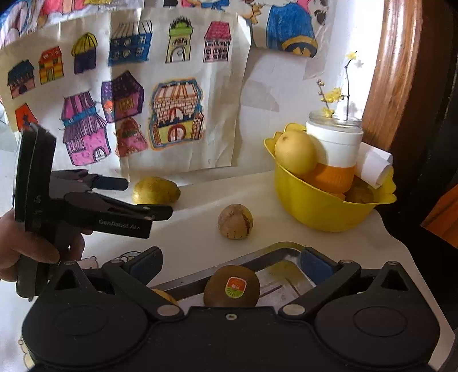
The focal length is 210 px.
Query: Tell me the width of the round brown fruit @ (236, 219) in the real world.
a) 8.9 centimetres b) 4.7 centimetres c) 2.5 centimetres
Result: b
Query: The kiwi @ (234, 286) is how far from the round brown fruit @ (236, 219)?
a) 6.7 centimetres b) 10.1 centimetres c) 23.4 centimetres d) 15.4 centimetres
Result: b
